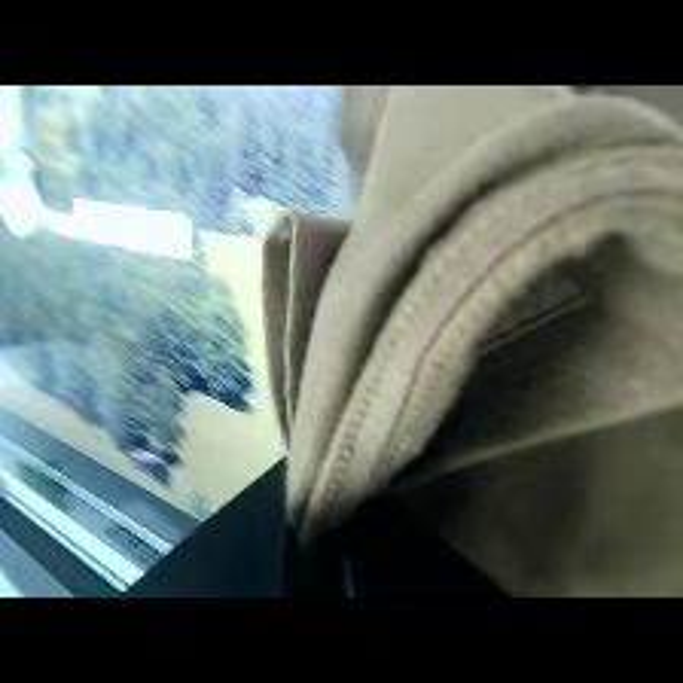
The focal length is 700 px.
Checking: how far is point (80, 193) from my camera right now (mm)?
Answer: The camera is 578 mm from point (80, 193).
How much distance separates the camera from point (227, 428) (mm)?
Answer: Close to 498 mm.
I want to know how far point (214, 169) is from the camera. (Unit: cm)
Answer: Depth: 44.8 cm.
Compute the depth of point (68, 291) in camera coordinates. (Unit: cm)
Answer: Looks like 63.0 cm.
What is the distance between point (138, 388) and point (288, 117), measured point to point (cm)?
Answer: Straight line: 27.1 cm.
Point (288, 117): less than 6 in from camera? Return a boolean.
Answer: false
